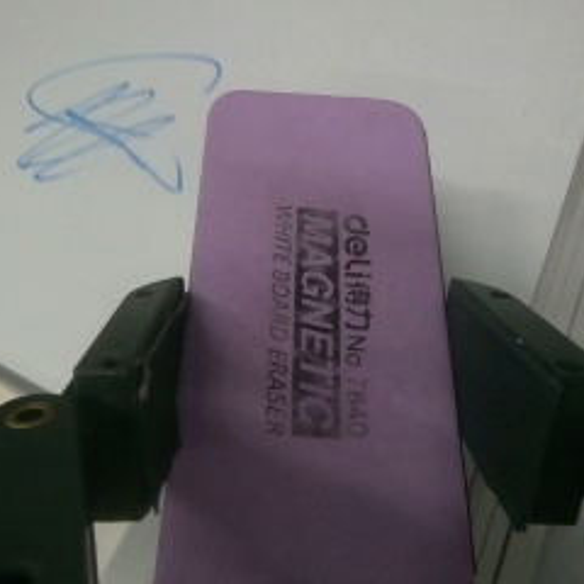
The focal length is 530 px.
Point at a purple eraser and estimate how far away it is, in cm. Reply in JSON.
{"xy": [317, 497], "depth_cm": 7.7}
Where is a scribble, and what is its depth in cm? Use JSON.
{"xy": [118, 115], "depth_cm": 24.6}
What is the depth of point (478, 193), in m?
0.17
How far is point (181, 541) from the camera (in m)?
0.08
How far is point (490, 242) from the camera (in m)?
0.16
